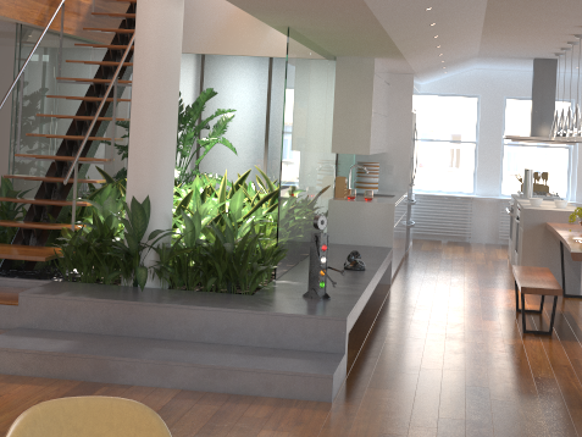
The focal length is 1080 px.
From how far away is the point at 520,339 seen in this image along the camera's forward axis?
826 cm

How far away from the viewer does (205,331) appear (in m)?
6.80

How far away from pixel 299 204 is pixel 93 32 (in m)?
3.02

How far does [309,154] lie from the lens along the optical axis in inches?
373

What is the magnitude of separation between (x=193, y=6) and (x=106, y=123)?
280 cm

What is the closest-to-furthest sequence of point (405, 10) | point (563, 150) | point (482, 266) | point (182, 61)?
point (405, 10), point (182, 61), point (482, 266), point (563, 150)

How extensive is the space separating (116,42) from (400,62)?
3.06 m

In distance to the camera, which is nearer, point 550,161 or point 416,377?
point 416,377

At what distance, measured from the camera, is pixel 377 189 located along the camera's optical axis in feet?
41.7

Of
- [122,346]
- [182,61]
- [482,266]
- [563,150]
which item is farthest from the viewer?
[563,150]

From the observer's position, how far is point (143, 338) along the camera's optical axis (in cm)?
683

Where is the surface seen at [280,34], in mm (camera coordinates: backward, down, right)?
(-11520, -1973, -119)

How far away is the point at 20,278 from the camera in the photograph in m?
7.57

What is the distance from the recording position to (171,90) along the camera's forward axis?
7450mm

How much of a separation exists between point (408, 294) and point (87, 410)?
24.6ft

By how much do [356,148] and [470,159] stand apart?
533 centimetres

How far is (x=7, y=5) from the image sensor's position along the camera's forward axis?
8.58 meters

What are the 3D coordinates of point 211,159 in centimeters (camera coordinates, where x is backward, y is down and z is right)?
(-1183, -65, -86)

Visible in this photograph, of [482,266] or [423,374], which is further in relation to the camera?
[482,266]

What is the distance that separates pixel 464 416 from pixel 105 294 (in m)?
2.48

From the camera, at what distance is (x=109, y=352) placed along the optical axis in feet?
21.0

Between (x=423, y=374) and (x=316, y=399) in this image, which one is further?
(x=423, y=374)

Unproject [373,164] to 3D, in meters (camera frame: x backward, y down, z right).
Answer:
(-12.61, -0.64, 0.97)
